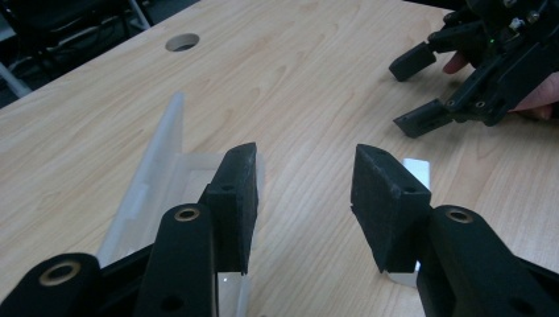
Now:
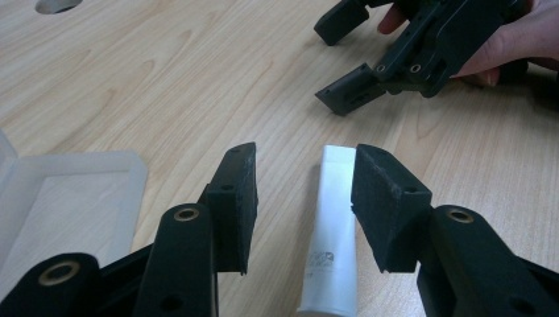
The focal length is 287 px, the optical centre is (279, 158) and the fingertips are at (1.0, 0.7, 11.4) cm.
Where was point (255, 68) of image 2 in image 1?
[339, 97]
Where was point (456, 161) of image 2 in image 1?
[512, 178]
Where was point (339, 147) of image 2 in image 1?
[414, 160]
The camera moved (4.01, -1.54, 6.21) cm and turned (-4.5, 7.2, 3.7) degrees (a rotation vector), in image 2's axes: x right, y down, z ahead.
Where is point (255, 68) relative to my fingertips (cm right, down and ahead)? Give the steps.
In image 1: (339, 97)
Lens distortion: small
Without the rotation = (339, 97) rotated by (4.5, -7.2, -3.7) degrees = (298, 72)
Shift in x = 298 − 255 = 43 px
Pixels from centre = 298 − 279 = 19 px
Depth = (focal length × move right − pixels from centre × move ahead) / shift = (287 × 4.01 − 19 × 6.21) / 43 = (1150.87 − 117.99) / 43 = 1032.88 / 43 = 24.0 cm
Right of the camera = (x − centre x) × depth / focal length = (255 − 279) × 24.0 / 287 = -2.0 cm
Down from the camera = (y − centre y) × depth / focal length = (68 − 158) × 24.0 / 287 = -7.5 cm
Offset = (right, down, depth) − fingertips = (-2.0, -7.5, 24.0) − (1.0, 0.7, 11.4) = (-3.0, -8.2, 12.6) cm
Is that point where the fingertips would close? no
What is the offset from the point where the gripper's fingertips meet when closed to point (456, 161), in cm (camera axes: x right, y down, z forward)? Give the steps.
In image 1: (512, 178)
Lens distortion: small
Without the rotation = (512, 178) rotated by (4.5, -7.2, -3.7) degrees = (457, 142)
Shift in y = 142 − 161 = -19 px
Pixels from centre = 142 − 158 = -16 px
Depth = (focal length × move down − pixels from centre × move ahead) / shift = (287 × (-1.54) − (-16) × 6.21) / (-19) = (-441.98 − (-99.36)) / (-19) = -342.62 / (-19) = 18.0 cm
Right of the camera = (x − centre x) × depth / focal length = (456 − 279) × 18.0 / 287 = 11.1 cm
Down from the camera = (y − centre y) × depth / focal length = (161 − 158) × 18.0 / 287 = 0.2 cm
Offset = (right, down, depth) − fingertips = (11.1, 0.2, 18.0) − (1.0, 0.7, 11.4) = (10.1, -0.5, 6.6) cm
Is that point where the fingertips would close? no
